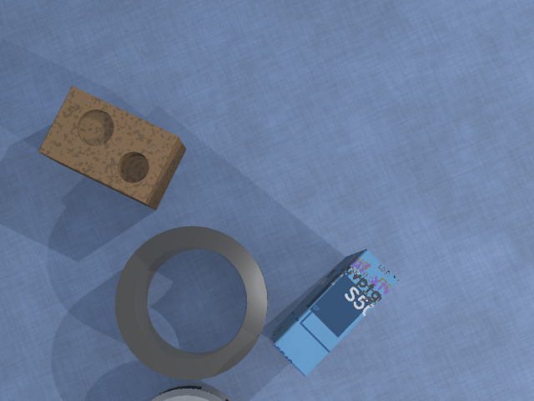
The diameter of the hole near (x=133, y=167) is 2.2 centimeters.
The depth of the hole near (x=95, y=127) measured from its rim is 0.6 centimeters.
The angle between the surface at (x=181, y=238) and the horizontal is 0 deg.
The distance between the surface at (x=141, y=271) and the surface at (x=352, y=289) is 15.7 centimeters.
